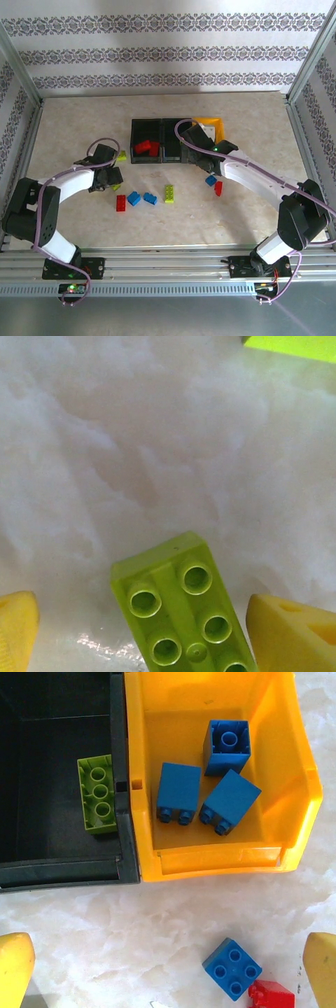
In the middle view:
L/R offset to the lime brick seen at (184,616) from the tips? Reply in plain English.
Answer:
Roughly 1.2 centimeters right for the lime brick seen at (184,616).
